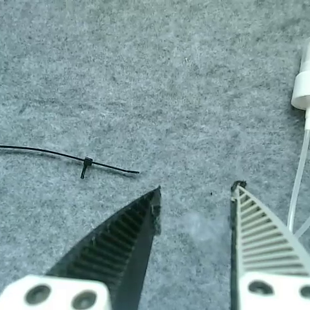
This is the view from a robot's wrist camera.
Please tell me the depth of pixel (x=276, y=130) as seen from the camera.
That's 7.1 in.
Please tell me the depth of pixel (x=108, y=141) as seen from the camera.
That's 7.7 in.
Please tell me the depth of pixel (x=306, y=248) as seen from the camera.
That's 6.7 in.
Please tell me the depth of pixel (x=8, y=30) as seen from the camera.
That's 8.6 in.
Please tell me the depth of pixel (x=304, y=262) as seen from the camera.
That's 3.1 in.
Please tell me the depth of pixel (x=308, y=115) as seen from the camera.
That's 6.5 in.
